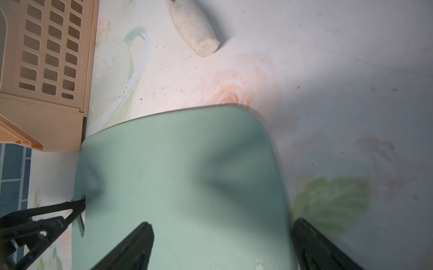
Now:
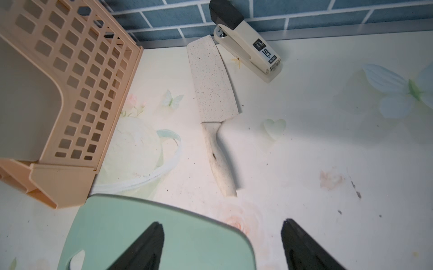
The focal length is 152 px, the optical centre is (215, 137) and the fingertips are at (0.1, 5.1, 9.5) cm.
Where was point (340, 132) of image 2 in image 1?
out of view
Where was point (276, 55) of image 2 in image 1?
out of view
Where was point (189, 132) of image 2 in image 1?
[153, 16]
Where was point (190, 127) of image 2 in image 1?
[154, 9]
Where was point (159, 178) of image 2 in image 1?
[132, 90]
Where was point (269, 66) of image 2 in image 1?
out of view
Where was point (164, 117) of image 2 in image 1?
[128, 18]
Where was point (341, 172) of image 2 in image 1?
out of view
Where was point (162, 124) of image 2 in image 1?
[127, 26]
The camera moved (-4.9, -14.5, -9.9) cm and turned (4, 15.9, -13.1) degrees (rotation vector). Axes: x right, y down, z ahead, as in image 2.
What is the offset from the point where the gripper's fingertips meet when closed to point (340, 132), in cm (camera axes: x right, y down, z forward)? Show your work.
Match in image 1: out of view, so can't triangulate
Estimated depth ≈ 22.4 cm
Right of the camera ≈ 18.5 cm
Down from the camera ≈ -0.6 cm
Offset = (right, down, depth) - fingertips = (18.5, -0.6, 22.4) - (0.1, 5.1, 9.5) = (18.4, -5.7, 12.9) cm
Between the fingers? no
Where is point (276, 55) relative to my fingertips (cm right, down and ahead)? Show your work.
Match in image 1: out of view, so can't triangulate
Estimated depth ≈ 24.2 cm
Right of the camera ≈ 9.7 cm
Down from the camera ≈ -12.2 cm
Offset = (right, down, depth) - fingertips = (9.7, -12.2, 24.2) - (0.1, 5.1, 9.5) = (9.6, -17.3, 14.7) cm
Between the fingers? no
